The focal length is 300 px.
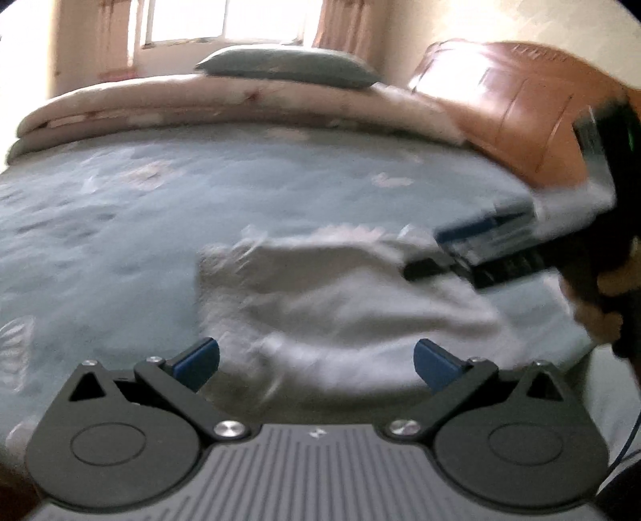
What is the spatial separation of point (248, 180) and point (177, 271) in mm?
280

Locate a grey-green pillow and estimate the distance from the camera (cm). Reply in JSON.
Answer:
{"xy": [289, 68], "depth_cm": 88.5}

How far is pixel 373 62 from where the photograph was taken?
2.034 meters

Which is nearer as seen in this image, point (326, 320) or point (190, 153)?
point (326, 320)

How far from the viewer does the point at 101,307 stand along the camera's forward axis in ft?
0.875

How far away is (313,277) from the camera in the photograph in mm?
300

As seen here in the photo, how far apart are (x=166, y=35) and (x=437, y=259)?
2.671 m

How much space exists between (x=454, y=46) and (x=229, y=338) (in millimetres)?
1864

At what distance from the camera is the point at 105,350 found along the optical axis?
0.231 m

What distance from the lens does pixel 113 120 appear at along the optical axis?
754mm

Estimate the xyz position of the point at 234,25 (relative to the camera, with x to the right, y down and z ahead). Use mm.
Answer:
(-671, -1968, 1730)

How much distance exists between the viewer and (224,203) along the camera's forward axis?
1.523 feet

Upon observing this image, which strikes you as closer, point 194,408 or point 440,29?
point 194,408

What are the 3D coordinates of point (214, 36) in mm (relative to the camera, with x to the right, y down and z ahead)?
(-816, -1855, 1732)

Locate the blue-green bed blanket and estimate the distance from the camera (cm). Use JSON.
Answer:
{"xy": [120, 209], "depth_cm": 41.7}

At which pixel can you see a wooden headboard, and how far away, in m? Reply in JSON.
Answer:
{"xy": [513, 108], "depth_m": 0.923}

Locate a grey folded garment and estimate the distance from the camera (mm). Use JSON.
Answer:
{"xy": [341, 297], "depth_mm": 283}

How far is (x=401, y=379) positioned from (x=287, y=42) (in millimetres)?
2616

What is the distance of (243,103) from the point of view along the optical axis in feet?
2.832

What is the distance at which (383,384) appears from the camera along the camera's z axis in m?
0.216

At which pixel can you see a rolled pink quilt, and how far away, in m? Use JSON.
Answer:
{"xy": [240, 100], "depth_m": 0.853}

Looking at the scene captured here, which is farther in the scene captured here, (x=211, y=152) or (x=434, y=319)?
(x=211, y=152)
